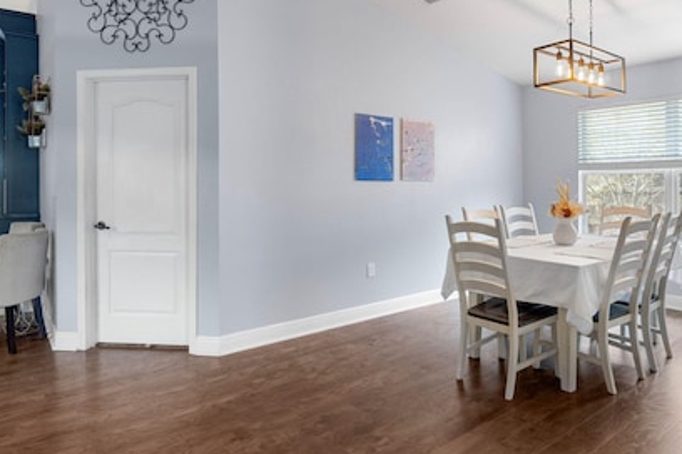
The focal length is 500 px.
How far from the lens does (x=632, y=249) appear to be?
2.85 m

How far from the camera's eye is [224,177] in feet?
11.7

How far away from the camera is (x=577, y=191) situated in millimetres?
5387

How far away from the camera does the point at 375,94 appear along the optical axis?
4.44 metres

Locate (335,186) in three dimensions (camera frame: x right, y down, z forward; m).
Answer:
(-0.04, -0.36, 4.23)

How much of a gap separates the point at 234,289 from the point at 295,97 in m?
1.54

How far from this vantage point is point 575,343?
118 inches

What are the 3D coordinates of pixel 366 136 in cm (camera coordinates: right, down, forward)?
(24, -82, 438)

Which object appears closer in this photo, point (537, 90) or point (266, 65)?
point (266, 65)

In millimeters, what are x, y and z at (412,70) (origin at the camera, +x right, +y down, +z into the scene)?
(704, -1540, 4716)

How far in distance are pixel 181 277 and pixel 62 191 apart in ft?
3.53

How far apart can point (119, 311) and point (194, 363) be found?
0.79 meters

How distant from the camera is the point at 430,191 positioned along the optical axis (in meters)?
5.02

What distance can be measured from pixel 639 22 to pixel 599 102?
1303mm

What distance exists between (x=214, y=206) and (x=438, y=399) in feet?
6.39

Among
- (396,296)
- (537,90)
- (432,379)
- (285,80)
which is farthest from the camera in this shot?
(537,90)

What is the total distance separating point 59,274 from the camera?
149 inches

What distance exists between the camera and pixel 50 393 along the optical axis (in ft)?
10.1

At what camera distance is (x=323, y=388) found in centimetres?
310

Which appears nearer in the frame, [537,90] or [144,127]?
[144,127]

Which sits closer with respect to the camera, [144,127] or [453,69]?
[144,127]

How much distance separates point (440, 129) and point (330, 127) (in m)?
1.45

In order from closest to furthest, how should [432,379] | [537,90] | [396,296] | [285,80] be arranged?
[432,379], [285,80], [396,296], [537,90]
